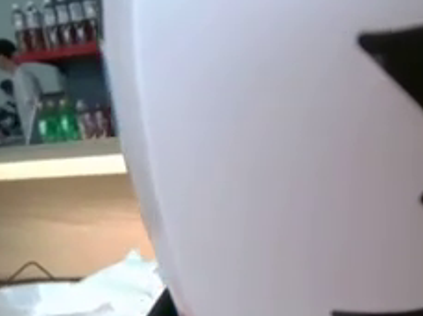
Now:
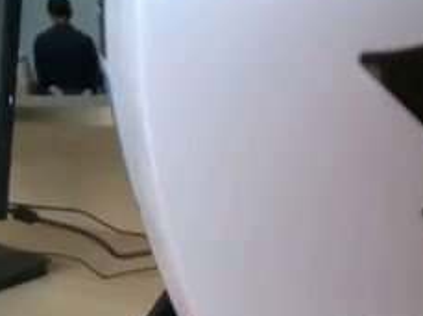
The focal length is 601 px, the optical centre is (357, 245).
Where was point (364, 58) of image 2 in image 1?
moved
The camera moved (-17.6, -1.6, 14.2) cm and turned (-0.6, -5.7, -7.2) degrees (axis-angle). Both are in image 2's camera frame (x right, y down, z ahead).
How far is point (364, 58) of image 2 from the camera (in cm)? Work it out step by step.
In image 1: it moved, so can't triangulate
Depth: about 4.6 cm
